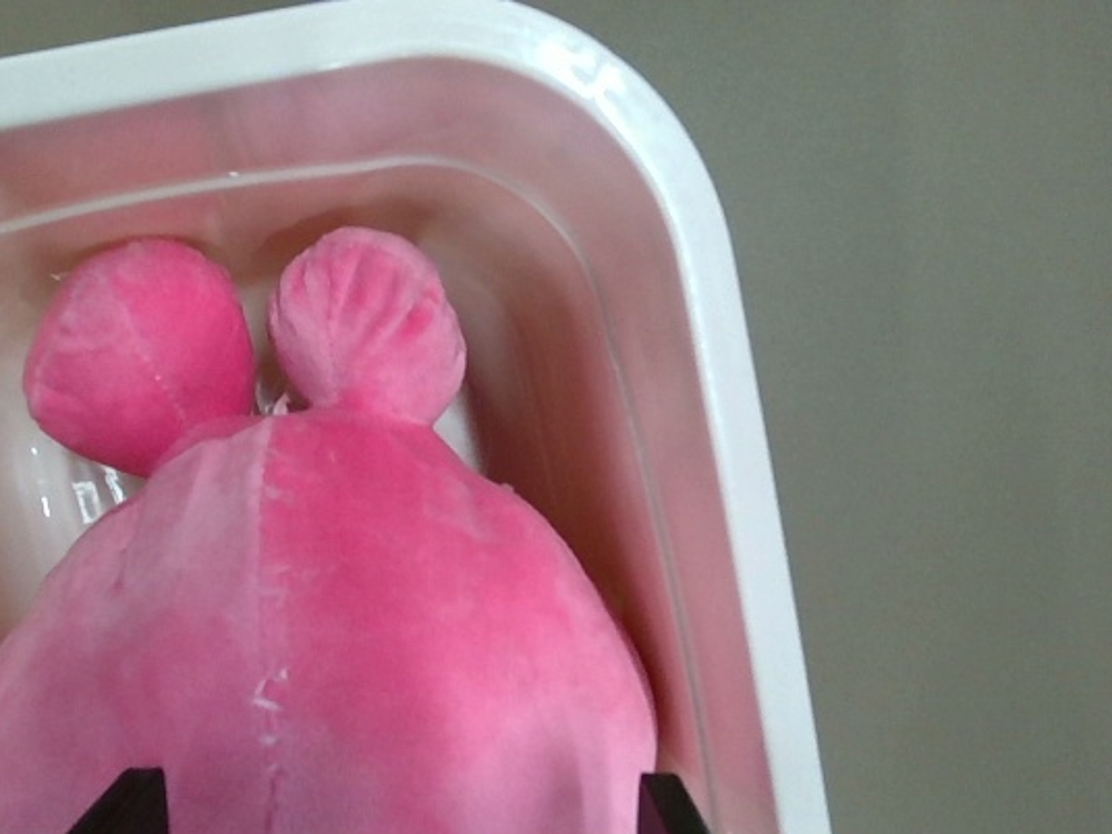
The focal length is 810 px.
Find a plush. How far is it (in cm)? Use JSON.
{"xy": [382, 685], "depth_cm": 15.9}
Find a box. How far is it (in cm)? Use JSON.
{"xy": [469, 125], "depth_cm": 17.7}
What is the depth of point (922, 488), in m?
0.314
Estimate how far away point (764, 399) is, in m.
0.304
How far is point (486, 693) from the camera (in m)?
0.169
